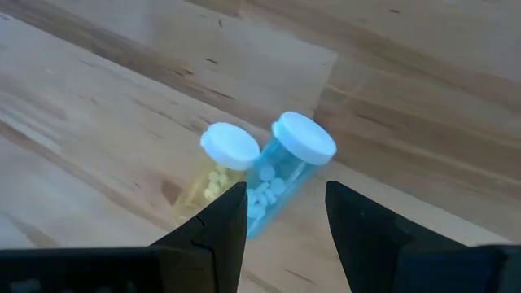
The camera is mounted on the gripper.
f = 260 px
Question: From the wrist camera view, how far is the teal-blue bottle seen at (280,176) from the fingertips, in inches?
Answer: From the fingertips, the distance to the teal-blue bottle seen at (280,176) comes to 0.6 inches.

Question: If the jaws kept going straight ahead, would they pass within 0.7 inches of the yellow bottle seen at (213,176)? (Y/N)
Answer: N.

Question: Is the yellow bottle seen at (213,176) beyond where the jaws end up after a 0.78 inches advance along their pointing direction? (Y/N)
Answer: Y.

